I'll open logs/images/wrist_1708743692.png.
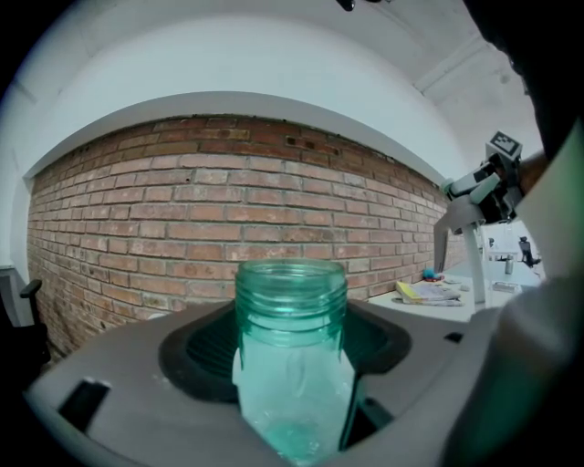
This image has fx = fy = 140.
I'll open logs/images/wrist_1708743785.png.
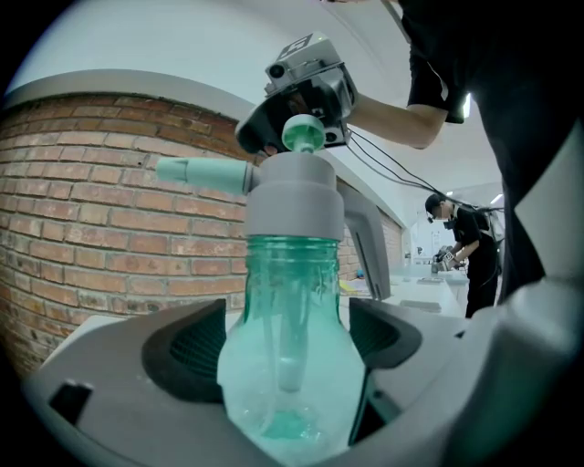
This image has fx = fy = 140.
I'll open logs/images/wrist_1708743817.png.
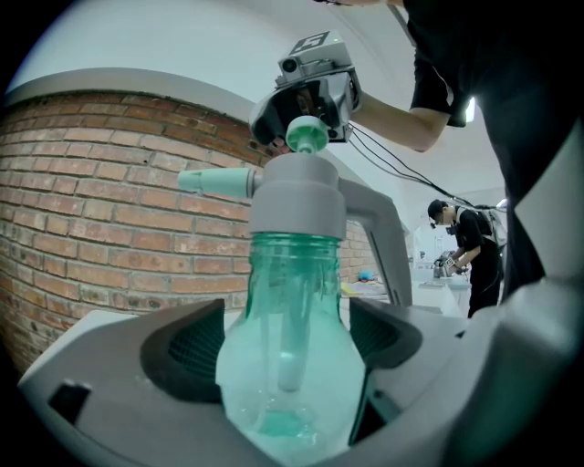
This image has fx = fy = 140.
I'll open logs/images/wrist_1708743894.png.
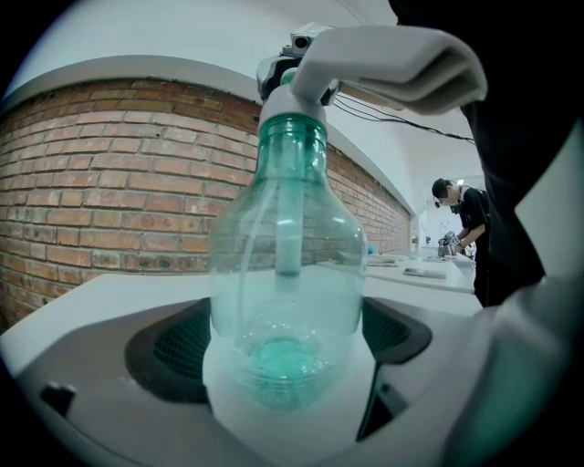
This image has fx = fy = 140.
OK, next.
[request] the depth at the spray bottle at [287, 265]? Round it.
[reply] approximately 7 cm
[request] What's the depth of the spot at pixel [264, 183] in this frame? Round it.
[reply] approximately 8 cm
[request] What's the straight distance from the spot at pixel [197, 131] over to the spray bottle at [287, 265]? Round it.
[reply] approximately 57 cm
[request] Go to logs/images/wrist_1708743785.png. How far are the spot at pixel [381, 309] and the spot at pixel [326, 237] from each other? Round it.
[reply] approximately 5 cm
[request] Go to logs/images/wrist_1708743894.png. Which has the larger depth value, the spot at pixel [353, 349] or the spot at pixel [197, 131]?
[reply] the spot at pixel [197, 131]
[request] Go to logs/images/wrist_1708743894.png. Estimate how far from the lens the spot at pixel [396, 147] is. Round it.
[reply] approximately 134 cm
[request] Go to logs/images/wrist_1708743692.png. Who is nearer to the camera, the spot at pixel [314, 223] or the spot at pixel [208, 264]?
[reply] the spot at pixel [208, 264]
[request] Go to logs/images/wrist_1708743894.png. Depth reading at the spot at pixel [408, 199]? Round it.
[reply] approximately 160 cm
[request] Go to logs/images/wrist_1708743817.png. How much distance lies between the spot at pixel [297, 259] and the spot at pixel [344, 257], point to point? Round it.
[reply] approximately 85 cm
